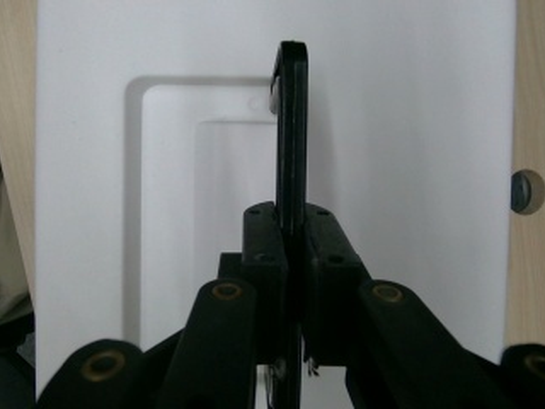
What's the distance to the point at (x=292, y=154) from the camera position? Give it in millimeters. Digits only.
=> 91
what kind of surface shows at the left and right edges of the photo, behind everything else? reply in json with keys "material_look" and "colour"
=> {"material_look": "wood", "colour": "light brown"}
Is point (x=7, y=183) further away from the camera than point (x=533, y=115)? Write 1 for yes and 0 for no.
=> 0
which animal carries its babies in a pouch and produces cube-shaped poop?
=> a wombat
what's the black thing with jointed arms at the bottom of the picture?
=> a robot gripper
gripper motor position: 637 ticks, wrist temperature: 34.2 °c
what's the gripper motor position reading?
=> the gripper motor position is 637 ticks.
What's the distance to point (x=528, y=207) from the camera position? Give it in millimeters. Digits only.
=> 425
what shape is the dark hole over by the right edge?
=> it's round.
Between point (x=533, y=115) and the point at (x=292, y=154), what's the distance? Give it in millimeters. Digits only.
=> 437
